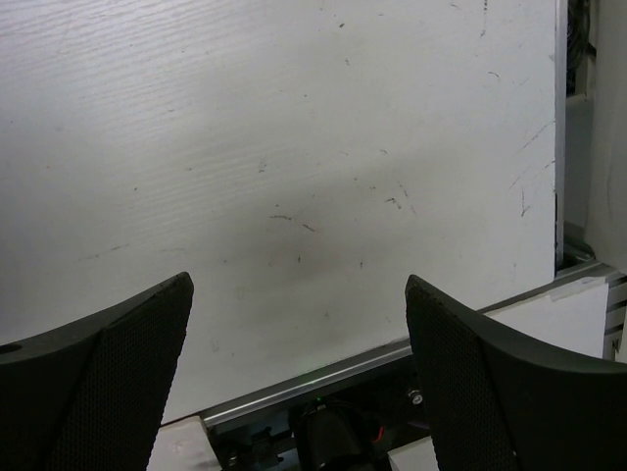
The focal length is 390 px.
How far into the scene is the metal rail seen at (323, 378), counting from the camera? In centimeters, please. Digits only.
33
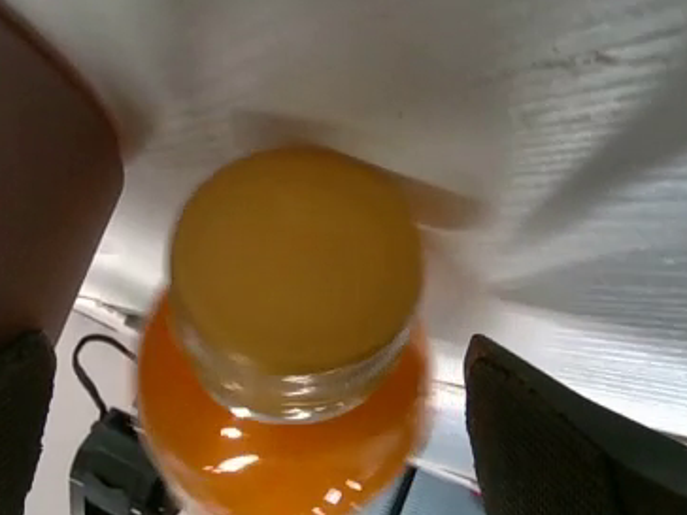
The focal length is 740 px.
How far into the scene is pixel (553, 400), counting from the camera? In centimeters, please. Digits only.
11
